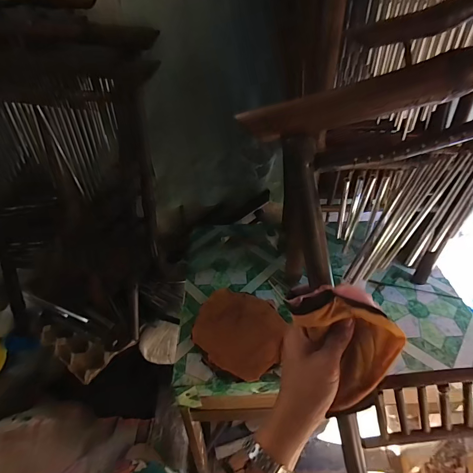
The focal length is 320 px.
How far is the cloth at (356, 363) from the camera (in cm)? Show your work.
Edge pixels: (305, 294), (351, 409)
Real span ≈ 12.9 cm
Span in pixels = √((351 − 305)² + (409 − 294)²) = 124 px
Depth = focal length × real span / span in pixels = 320 × 12.9 / 124 = 33.3 cm
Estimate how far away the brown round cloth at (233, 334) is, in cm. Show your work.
Edge pixels: (196, 317), (282, 351)
Real span ≈ 15.9 cm
Span in pixels = √((282 − 196)² + (351 − 317)²) = 92 px
Depth = focal length × real span / span in pixels = 320 × 15.9 / 92 = 55.3 cm
